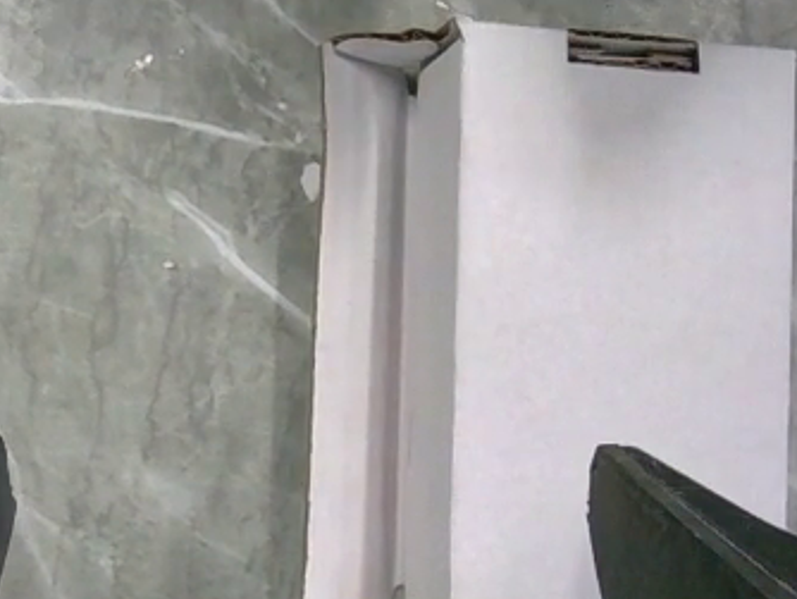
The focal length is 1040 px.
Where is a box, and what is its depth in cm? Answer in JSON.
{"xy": [554, 182], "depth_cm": 21.3}
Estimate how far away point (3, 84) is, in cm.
23.1
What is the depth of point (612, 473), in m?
0.14
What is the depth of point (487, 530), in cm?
21.0
